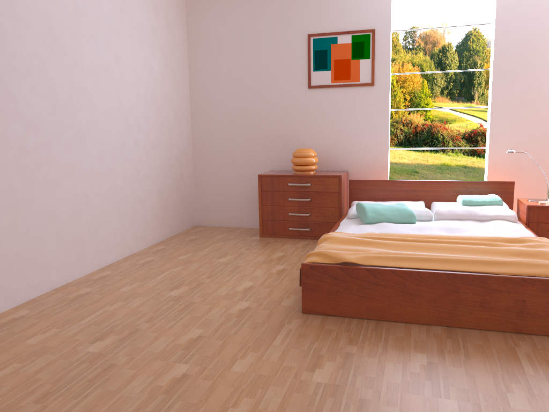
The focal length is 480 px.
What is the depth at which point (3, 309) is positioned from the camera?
285 centimetres

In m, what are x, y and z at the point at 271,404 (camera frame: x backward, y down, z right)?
(-1.84, 0.77, -0.01)

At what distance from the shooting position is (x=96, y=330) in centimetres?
256

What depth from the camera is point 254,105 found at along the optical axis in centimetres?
492

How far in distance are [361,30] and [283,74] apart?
0.86 m

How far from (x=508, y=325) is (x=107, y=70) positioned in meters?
3.29

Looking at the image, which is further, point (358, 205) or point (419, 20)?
point (419, 20)

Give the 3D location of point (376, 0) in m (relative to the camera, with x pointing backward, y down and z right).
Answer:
(-4.42, -1.91, 0.95)

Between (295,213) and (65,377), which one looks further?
(295,213)

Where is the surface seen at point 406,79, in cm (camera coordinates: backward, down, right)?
(-639, -170, 178)

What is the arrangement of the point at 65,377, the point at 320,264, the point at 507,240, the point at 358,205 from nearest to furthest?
the point at 65,377
the point at 320,264
the point at 507,240
the point at 358,205

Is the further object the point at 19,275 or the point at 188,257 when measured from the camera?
the point at 188,257

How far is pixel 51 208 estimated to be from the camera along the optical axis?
3.21 metres

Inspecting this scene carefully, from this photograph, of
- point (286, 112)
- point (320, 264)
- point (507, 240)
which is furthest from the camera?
point (286, 112)

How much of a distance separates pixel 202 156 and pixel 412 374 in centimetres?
365

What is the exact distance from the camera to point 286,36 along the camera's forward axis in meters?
4.71

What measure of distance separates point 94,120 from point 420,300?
8.73 feet

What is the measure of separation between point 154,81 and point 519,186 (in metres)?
3.49

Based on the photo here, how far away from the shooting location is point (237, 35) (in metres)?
4.85

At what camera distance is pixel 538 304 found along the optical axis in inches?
93.1

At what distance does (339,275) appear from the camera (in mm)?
2634

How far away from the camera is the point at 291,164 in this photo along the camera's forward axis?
4905 millimetres

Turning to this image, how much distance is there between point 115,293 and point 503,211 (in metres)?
2.93
